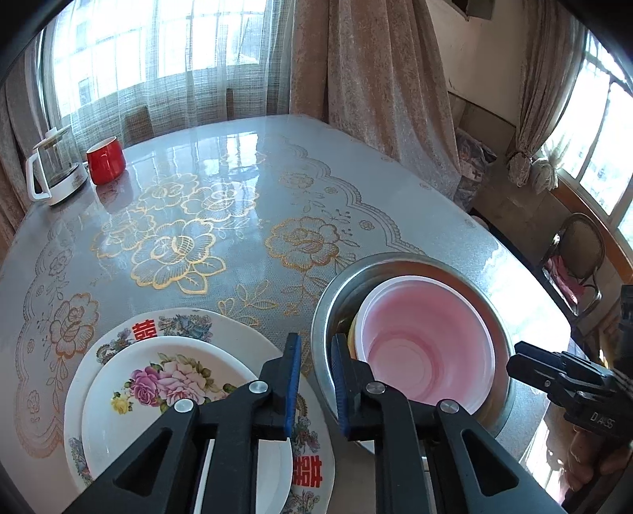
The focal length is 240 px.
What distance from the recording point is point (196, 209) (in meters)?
0.306

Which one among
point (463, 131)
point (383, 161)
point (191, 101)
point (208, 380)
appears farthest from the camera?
point (463, 131)

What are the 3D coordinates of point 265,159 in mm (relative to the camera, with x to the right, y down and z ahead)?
(-94, -225, 425)

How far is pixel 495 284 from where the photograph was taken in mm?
278

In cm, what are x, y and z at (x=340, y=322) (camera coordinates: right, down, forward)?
(1.8, 3.1, 16.5)

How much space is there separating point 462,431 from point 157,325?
193mm

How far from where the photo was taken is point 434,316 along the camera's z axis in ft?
0.602

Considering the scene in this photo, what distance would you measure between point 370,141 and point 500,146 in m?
1.492

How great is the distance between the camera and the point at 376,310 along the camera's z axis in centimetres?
16.9

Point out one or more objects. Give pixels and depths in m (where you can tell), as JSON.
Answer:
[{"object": "small flowered plate", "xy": [158, 380], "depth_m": 0.143}, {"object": "red cup", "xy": [106, 160]}, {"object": "pink bowl", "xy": [427, 340], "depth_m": 0.185}, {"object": "desk", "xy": [245, 166], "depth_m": 0.400}, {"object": "bigger plate", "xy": [190, 322], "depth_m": 0.160}, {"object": "steel basin", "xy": [328, 312], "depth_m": 0.159}]

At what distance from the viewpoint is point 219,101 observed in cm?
74.6

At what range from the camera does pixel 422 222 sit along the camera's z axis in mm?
345

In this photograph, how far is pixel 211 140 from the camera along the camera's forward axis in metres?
0.492

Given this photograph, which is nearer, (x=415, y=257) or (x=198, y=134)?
(x=415, y=257)

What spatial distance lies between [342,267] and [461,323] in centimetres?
13.7

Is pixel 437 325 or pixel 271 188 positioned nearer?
pixel 437 325

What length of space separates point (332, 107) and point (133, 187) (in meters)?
0.797

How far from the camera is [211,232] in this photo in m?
0.278
